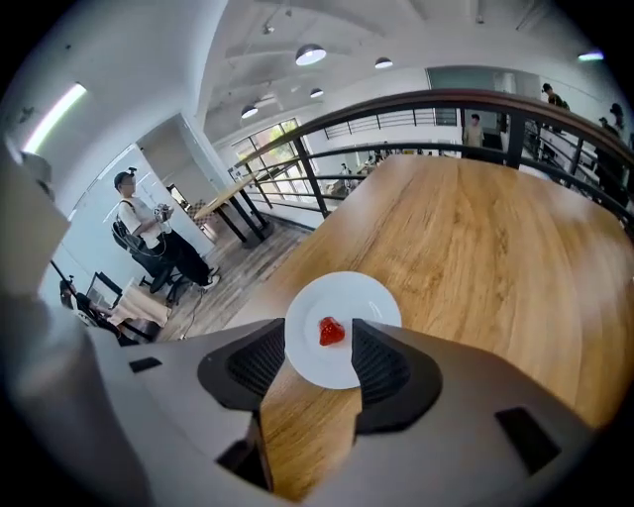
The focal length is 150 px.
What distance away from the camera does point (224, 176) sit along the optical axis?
206.0 cm

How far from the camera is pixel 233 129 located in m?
3.516

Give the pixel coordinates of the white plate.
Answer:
(349, 294)

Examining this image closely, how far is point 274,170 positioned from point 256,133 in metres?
1.559

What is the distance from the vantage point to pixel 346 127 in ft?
14.950

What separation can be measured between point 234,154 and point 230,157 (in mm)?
178

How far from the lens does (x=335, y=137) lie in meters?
5.164

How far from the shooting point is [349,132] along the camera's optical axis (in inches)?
182.86

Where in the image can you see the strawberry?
[331,330]

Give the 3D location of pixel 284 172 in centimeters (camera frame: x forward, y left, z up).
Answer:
(562.8, 128.0, 332.0)

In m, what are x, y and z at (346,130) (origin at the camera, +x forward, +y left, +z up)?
(4.655, -1.118, 4.652)

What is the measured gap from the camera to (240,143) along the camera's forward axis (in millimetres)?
4183

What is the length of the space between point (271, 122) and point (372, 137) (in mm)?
3484

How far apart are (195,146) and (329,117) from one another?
7.819ft

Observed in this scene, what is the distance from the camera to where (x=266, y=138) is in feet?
15.321

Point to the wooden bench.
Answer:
(475, 238)

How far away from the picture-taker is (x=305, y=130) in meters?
0.863
